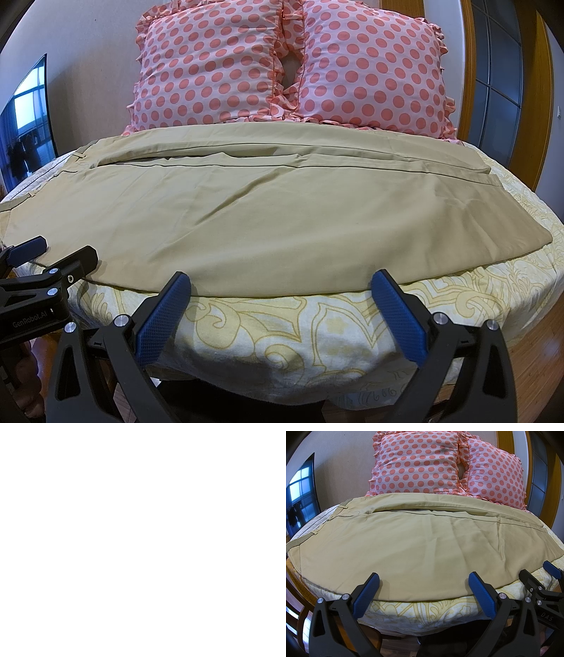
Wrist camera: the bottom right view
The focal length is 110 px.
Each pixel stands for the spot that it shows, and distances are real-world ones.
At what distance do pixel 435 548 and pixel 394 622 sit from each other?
10.9cm

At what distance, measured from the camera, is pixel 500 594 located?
63mm

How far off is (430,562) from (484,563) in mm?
74

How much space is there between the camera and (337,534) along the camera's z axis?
0.601 feet

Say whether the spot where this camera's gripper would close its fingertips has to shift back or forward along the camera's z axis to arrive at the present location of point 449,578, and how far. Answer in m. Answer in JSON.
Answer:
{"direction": "back", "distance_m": 0.020}

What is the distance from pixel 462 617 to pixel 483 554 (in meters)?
0.095

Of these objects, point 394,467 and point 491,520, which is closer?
point 491,520

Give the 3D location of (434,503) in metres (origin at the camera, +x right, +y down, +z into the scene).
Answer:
(0.024, -0.106, 0.259)

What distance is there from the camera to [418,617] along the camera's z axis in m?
0.084

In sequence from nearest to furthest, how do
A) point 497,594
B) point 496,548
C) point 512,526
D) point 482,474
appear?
1. point 497,594
2. point 496,548
3. point 512,526
4. point 482,474

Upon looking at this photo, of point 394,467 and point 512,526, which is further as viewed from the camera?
point 394,467

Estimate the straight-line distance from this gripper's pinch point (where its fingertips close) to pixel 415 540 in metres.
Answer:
0.057

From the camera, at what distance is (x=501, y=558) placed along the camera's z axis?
130 millimetres

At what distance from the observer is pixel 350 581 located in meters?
0.102

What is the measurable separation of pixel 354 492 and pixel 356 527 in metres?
0.571

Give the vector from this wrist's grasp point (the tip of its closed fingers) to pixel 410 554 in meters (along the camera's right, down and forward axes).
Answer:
(-0.019, -0.022, 0.010)

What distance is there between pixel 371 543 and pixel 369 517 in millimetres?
105

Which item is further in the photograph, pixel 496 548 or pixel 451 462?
pixel 451 462

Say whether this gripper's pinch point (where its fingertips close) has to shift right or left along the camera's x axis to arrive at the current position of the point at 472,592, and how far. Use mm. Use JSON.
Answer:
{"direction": "right", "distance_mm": 51}

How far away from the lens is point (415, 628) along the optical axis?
0.298ft

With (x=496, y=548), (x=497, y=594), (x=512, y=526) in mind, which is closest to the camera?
(x=497, y=594)

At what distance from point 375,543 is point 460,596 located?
0.144 metres

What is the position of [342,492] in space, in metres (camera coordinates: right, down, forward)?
(-0.601, -0.382, 0.532)

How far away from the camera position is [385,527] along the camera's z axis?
0.641ft

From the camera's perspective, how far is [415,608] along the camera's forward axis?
88 mm

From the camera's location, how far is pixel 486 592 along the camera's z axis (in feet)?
0.233

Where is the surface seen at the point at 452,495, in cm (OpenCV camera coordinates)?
(9.4, -16.3, 32.1)
